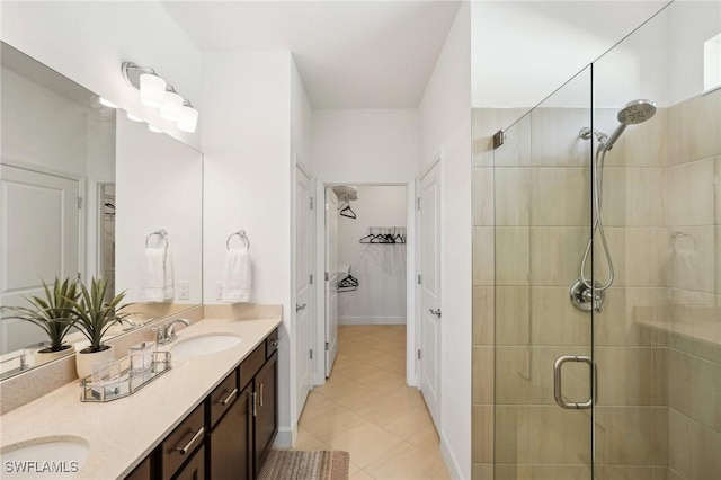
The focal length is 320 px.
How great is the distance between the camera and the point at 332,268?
3.48 m

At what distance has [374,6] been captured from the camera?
1753 mm

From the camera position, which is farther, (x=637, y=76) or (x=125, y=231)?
(x=125, y=231)

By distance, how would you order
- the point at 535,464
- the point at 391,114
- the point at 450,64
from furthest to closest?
1. the point at 391,114
2. the point at 450,64
3. the point at 535,464

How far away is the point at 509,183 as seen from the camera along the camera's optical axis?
1.60m

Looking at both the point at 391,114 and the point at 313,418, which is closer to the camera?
the point at 313,418

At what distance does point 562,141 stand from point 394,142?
1888 millimetres

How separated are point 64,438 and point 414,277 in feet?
8.39

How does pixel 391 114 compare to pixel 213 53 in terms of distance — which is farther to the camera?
pixel 391 114

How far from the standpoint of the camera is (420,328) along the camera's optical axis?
9.67 feet

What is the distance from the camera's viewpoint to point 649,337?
44.7 inches

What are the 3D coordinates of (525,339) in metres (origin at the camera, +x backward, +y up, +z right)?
(-1.56, -0.49, 0.82)

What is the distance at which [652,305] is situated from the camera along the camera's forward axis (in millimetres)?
1122

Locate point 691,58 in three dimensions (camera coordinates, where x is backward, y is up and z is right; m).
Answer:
(-1.01, 0.58, 1.06)

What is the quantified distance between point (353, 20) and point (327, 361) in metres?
2.86

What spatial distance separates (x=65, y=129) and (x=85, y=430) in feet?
3.61

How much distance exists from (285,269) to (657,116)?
1.98 meters

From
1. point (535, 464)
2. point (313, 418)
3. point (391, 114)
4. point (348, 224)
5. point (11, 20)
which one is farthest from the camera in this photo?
point (348, 224)

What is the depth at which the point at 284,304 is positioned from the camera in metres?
2.17

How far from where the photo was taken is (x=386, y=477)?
1896 millimetres

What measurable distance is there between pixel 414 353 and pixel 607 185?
229cm

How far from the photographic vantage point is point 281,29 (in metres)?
1.96

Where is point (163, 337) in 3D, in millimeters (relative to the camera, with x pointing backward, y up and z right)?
(-1690, -522, -1054)
